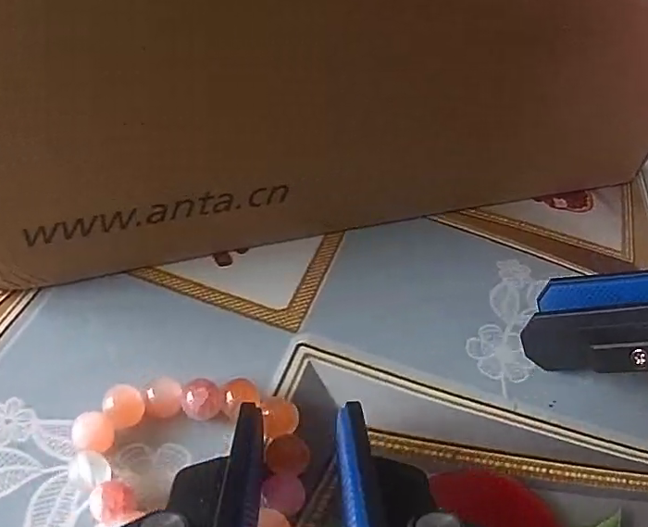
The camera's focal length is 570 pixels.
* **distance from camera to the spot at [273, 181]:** 6.4 inches
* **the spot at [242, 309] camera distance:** 6.3 inches
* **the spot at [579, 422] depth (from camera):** 5.9 inches
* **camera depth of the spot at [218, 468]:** 3.8 inches
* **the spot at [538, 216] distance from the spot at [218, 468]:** 6.9 inches
